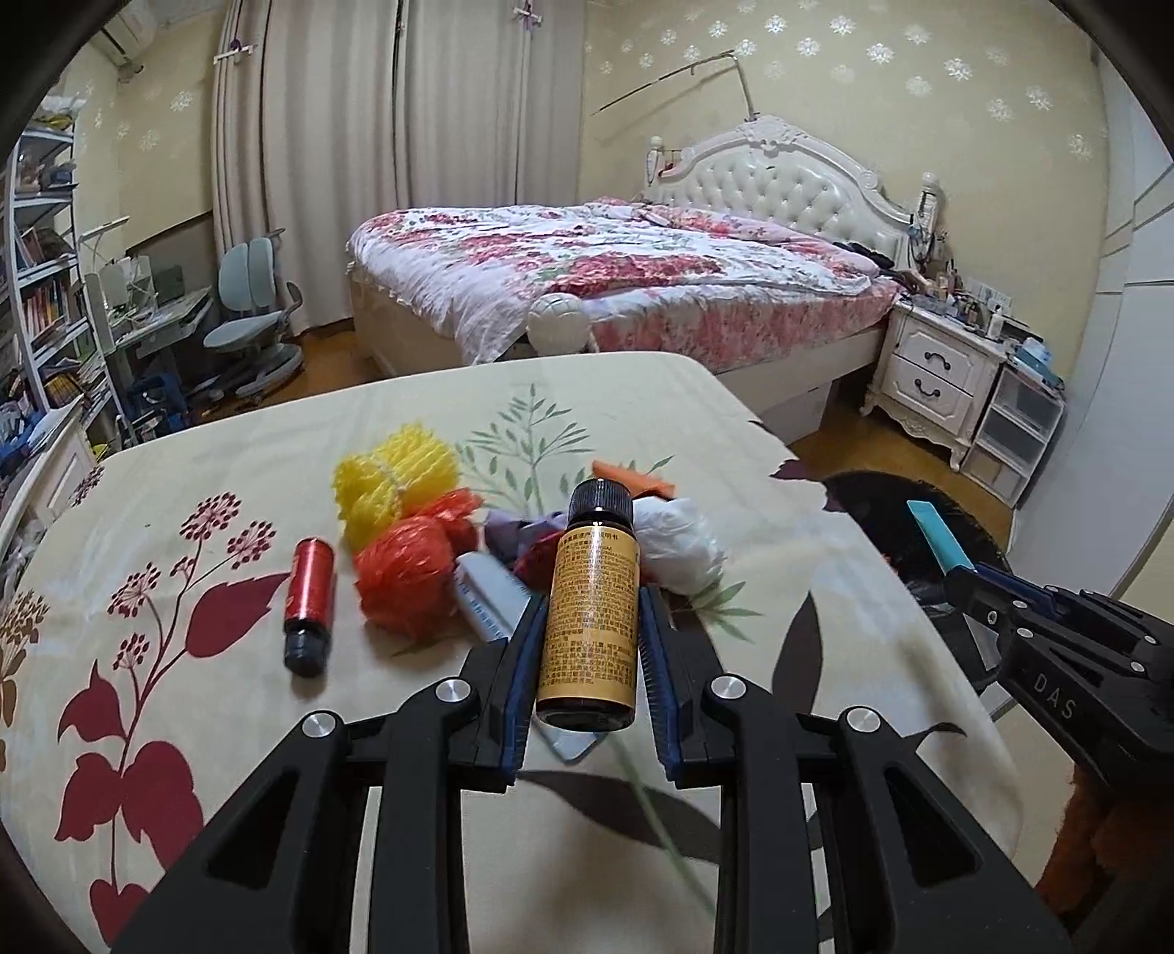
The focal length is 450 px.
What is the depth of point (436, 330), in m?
0.741
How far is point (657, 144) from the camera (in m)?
2.346
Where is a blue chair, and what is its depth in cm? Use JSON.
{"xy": [253, 338], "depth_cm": 161.2}
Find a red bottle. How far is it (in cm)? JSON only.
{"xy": [307, 601], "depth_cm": 17.8}
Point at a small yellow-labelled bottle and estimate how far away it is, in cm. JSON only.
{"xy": [588, 624], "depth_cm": 10.0}
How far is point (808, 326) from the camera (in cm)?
109.9
